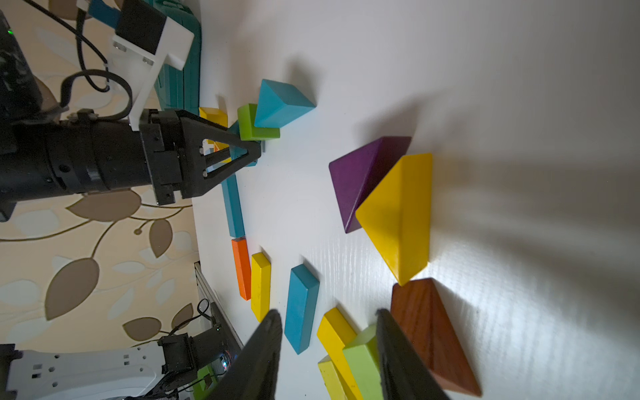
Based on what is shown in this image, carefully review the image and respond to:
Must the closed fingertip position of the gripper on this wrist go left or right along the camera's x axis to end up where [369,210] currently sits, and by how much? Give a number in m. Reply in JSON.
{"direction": "right", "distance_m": 0.023}

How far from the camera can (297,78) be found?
7.03 inches

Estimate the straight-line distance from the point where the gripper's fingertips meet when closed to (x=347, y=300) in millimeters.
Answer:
88

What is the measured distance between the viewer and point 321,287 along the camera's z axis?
201 mm

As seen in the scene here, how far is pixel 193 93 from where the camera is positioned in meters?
0.40

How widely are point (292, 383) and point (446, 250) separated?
0.874 feet

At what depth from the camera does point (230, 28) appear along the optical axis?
0.25 meters

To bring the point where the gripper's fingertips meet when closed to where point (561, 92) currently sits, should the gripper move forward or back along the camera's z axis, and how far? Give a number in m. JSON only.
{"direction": "back", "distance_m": 0.018}

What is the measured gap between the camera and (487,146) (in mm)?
95

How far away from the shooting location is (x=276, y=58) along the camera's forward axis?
0.20 m

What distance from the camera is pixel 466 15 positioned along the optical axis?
0.09 metres

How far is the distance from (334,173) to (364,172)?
0.02m

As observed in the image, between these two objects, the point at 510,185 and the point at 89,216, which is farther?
the point at 89,216

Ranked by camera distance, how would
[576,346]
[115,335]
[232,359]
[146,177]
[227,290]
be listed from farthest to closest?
[115,335] > [232,359] > [227,290] > [146,177] > [576,346]

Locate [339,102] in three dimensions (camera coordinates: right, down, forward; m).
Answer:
(0.010, -0.059, 0.150)

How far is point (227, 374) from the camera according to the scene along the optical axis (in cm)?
6.5

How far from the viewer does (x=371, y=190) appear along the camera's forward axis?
0.12 m

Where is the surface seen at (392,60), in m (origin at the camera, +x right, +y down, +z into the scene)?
(0.036, -0.067, 0.119)

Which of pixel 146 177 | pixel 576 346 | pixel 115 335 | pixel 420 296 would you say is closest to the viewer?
pixel 576 346

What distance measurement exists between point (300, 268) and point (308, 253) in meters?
0.02

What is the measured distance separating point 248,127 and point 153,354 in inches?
18.99

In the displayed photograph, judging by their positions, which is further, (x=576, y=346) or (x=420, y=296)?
(x=420, y=296)

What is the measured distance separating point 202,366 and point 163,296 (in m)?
0.32

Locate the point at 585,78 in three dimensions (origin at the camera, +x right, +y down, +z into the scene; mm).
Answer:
(85, -36, 73)

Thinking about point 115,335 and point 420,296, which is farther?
point 115,335

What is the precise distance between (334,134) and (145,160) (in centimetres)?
17.2

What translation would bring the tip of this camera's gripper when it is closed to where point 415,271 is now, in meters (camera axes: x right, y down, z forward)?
(0.046, -0.015, 0.019)
